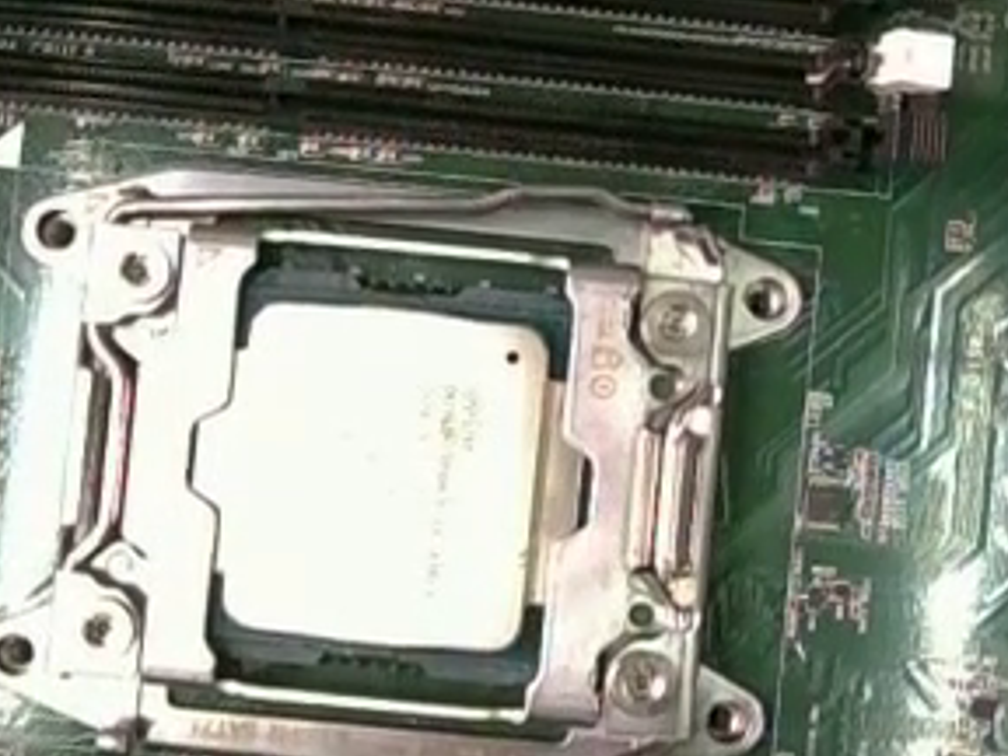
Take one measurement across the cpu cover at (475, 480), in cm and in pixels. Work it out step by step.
Real span ~ 8.2 cm
Endpoints: (74, 444), (708, 502)
Span in pixels = sqrt((708 - 74)**2 + (502 - 444)**2) = 637 px
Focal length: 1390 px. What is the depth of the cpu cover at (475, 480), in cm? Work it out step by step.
Distance from the camera = focal length * real span / span in pixels = 1390 * 8.2 / 637 = 17.9 cm
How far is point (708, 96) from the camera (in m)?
0.18
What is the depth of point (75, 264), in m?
0.18
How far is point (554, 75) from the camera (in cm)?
18.2
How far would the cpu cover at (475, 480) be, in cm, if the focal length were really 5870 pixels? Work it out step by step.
Distance from the camera = focal length * real span / span in pixels = 5870 * 8.2 / 637 = 75.6 cm
